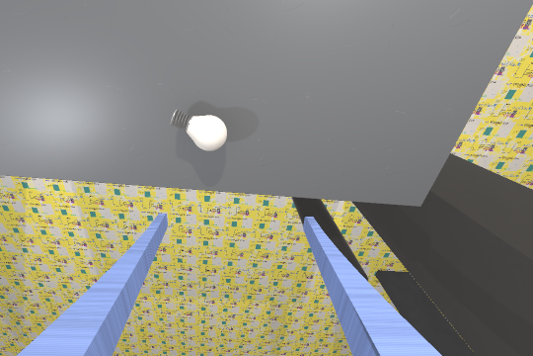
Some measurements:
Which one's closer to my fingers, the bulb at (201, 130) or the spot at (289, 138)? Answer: The bulb at (201, 130) is closer.
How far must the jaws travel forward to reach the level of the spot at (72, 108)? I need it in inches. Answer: The spot at (72, 108): 9.2in.
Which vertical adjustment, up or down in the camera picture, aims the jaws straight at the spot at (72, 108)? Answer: Shift up.
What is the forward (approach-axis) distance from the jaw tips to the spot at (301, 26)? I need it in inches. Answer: It's 9.0in.
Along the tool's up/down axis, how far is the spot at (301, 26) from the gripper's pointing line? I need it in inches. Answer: A correction of 6.1in up.
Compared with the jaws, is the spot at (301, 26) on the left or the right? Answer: Going by the photo, right.
